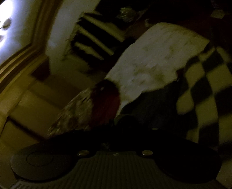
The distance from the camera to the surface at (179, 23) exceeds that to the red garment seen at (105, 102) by 42.7 cm.
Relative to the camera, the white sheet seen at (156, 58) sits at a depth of 47.6 cm.
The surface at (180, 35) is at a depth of 34.6 cm.
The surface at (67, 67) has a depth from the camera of 226.8 cm.
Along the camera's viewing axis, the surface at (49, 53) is 216.8 cm out.
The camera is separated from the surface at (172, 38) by 39.4 cm.
